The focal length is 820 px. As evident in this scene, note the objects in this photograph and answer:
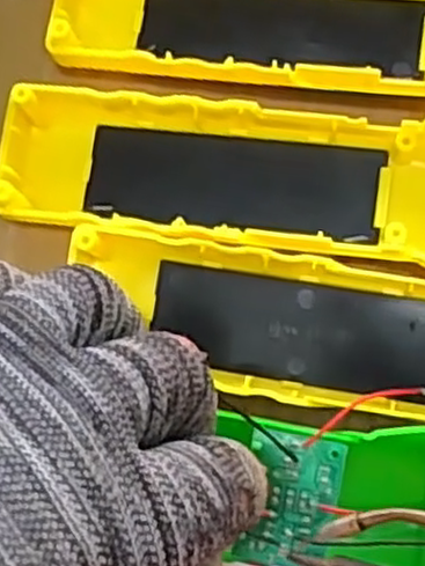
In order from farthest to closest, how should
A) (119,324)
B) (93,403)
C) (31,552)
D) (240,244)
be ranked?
(240,244) → (119,324) → (93,403) → (31,552)

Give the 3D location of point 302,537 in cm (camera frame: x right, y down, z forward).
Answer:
(2.4, 6.8, 21.5)

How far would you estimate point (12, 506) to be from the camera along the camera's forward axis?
13.0 cm

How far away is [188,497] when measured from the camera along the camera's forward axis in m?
0.154

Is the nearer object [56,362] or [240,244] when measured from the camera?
[56,362]

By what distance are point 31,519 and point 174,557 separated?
0.101 feet

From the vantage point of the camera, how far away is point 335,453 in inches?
8.64

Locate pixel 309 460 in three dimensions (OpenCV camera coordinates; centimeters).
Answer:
(2.6, 4.8, 22.0)

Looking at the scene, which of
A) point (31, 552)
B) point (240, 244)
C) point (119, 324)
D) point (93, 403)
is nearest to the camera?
point (31, 552)

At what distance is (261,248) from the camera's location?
24.0 cm

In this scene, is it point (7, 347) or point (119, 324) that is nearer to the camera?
point (7, 347)

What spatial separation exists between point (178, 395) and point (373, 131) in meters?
0.117

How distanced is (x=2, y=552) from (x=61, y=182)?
16.1 centimetres

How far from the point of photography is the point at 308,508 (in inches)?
8.55

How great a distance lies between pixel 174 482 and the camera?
0.154m

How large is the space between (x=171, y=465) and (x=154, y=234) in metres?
0.101

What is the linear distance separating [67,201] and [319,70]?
0.088 metres

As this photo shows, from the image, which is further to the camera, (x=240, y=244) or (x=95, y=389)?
(x=240, y=244)

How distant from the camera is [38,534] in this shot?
13.0 centimetres

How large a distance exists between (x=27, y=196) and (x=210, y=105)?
0.065 m

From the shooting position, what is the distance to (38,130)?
0.899 feet

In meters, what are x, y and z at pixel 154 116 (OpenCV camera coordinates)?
(-0.018, -0.052, 0.266)

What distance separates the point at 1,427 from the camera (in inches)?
5.43
